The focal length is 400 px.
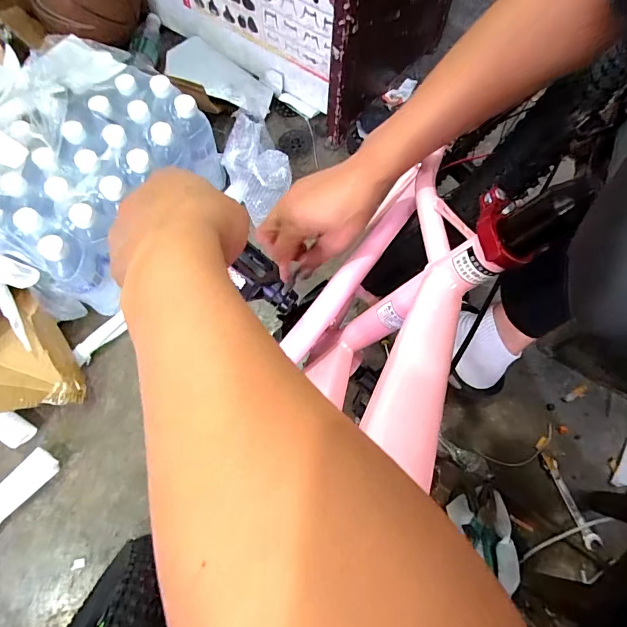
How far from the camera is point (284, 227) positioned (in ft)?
1.27

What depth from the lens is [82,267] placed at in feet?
2.00

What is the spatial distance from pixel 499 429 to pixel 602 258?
0.62m

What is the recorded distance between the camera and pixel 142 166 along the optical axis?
24.52 inches

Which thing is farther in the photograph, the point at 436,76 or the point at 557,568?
the point at 557,568

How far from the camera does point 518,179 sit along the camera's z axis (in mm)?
370

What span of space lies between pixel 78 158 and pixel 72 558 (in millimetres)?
611

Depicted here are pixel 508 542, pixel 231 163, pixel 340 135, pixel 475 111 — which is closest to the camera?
pixel 475 111

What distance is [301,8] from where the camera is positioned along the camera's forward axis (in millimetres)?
729

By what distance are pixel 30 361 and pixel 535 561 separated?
0.88 meters

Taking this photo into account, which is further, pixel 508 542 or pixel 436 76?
pixel 508 542

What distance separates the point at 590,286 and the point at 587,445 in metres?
0.68

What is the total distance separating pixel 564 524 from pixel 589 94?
0.62 meters

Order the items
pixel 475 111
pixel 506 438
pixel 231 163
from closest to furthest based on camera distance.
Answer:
1. pixel 475 111
2. pixel 506 438
3. pixel 231 163

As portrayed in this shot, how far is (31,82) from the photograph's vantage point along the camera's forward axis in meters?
0.59

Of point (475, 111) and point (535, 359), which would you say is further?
point (535, 359)

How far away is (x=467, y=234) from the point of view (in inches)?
14.12

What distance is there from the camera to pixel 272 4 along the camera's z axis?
0.76 metres

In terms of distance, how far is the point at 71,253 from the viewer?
59.0 centimetres

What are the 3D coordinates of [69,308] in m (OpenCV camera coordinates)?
(-0.432, -0.009, 0.707)

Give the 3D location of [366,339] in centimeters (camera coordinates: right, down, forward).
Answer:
(5.4, 2.6, 40.6)

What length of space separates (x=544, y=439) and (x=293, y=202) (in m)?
0.59

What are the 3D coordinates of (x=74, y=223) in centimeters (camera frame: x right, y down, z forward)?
(-34.5, -13.0, 57.7)
